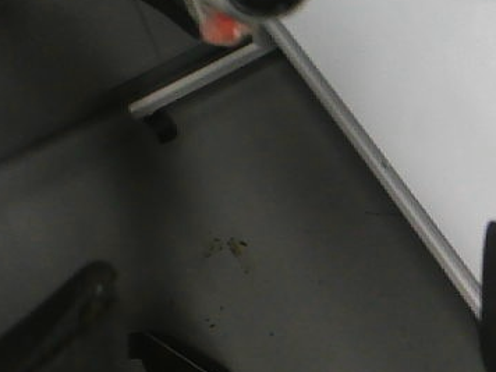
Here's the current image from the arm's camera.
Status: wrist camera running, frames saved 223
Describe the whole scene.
The camera looks over a dark grey floor, with a large white panel bordered by a silvery metal edge at the upper right. A metal bar with a dark foot sticks out near the top, next to a blurry reddish-orange object. Dark shapes reach in from the lower left, the bottom and the right edge.
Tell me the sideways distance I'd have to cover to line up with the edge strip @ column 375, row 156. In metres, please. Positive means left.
-0.056
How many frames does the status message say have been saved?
223 frames
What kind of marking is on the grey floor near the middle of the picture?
Small brownish stains or specks
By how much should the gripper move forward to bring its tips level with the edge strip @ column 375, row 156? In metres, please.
0.381
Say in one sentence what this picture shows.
A dim, tilted view of a grey floor with a white board edged in metal on the right and dark objects around the edges.
